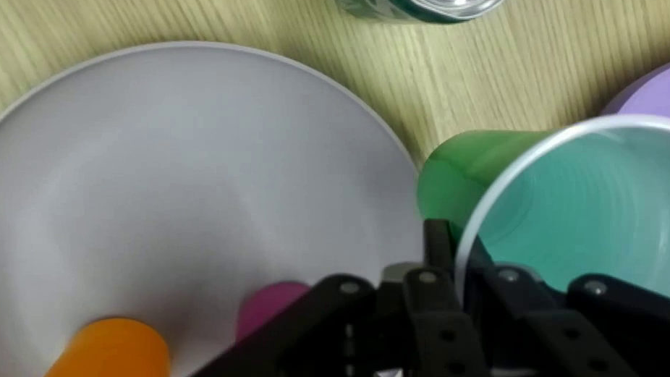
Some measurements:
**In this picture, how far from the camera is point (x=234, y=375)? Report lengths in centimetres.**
9.5 cm.

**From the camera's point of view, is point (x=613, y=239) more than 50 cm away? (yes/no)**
No.

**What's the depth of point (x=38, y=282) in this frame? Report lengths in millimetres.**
283 mm.

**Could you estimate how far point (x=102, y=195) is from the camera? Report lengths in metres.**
0.276 m.

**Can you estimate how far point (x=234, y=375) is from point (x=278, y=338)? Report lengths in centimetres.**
1.3 cm.

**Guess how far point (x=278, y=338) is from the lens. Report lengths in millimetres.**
105 mm.

